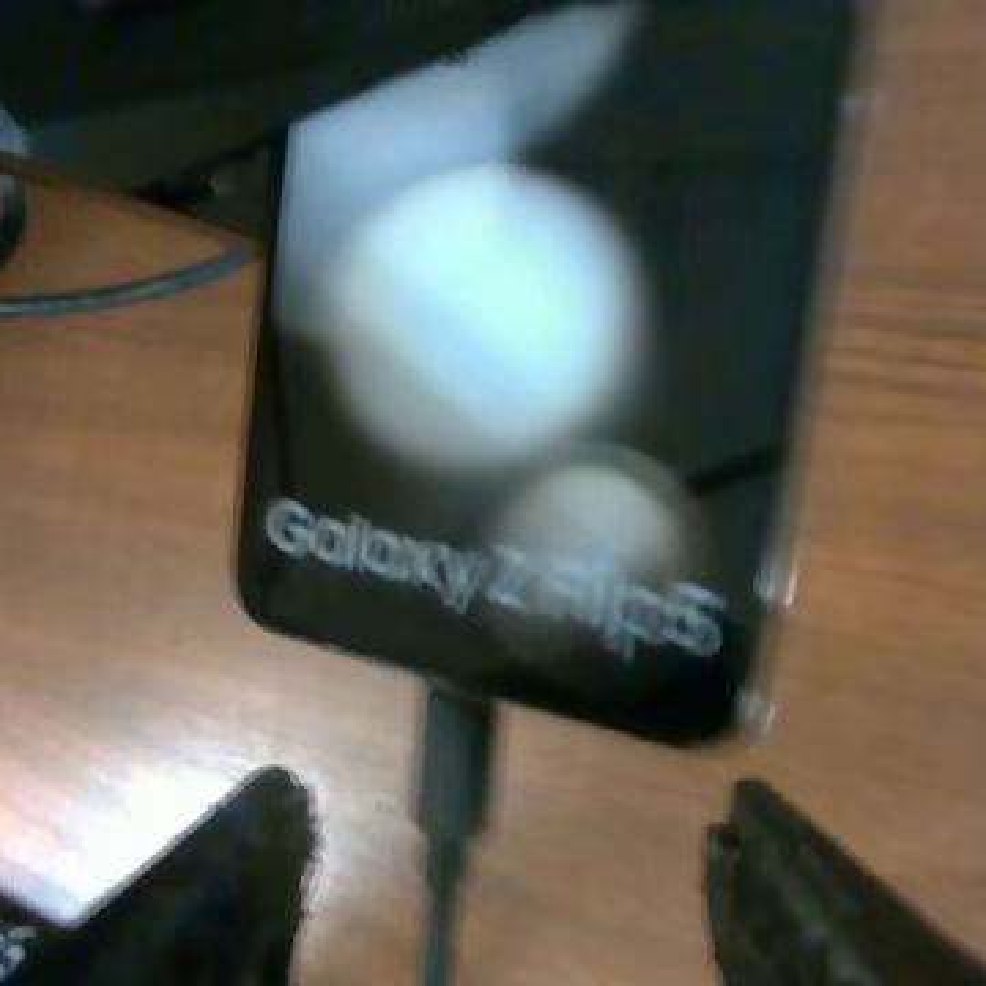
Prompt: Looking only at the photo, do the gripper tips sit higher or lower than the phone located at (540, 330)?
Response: lower

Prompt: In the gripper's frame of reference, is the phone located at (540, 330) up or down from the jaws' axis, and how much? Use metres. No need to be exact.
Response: up by 0.05

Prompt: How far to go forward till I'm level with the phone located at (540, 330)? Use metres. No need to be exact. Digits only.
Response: 0.03

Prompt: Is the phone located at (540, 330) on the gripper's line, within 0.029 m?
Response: no

